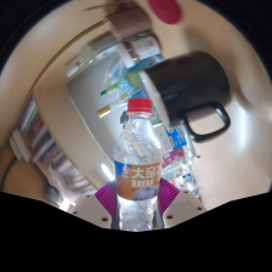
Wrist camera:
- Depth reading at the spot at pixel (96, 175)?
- 0.476 meters
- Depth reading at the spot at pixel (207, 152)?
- 0.248 meters
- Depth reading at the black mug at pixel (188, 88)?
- 0.088 meters
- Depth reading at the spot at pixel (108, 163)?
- 0.647 meters
